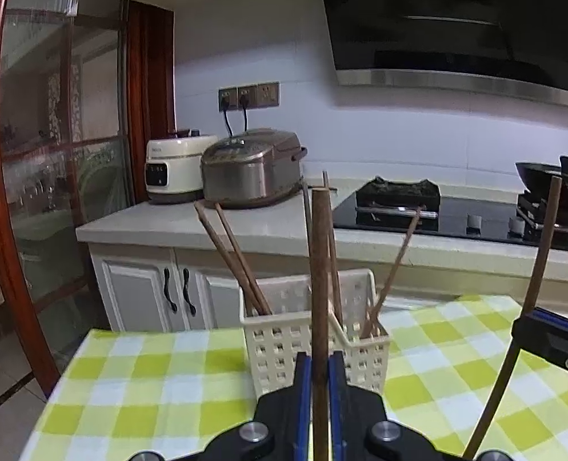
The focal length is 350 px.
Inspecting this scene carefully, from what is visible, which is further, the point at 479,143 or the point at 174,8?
the point at 174,8

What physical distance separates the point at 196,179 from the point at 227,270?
0.438 m

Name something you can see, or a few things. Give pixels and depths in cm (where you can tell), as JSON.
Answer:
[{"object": "white perforated basket", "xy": [282, 347], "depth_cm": 31.7}, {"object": "kitchen counter", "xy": [264, 227], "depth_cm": 80.8}, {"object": "glass sliding door", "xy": [36, 129]}, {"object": "yellow-green checked cloth", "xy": [122, 392], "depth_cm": 40.6}, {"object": "black hob", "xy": [481, 227], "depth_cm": 71.2}, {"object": "brown chopstick", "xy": [319, 301], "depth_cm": 11.7}]

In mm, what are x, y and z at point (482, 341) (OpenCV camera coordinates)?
(306, 165, 463)

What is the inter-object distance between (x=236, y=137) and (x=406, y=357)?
79.1cm

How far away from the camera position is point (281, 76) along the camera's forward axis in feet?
4.008

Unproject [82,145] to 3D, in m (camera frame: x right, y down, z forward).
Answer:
(-0.764, -0.339, 1.153)

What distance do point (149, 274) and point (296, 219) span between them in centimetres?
43.9

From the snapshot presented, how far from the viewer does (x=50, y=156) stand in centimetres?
101.4

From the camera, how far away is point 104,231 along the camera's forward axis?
0.932 m

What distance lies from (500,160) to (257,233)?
33.78 inches

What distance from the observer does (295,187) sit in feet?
3.655

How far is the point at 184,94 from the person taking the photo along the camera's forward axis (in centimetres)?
138.8

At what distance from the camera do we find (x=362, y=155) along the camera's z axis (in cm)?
119.7

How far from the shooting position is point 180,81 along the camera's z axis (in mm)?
1379

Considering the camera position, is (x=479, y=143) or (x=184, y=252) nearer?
(x=184, y=252)

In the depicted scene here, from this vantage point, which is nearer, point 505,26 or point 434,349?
point 434,349

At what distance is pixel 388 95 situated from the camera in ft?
3.623
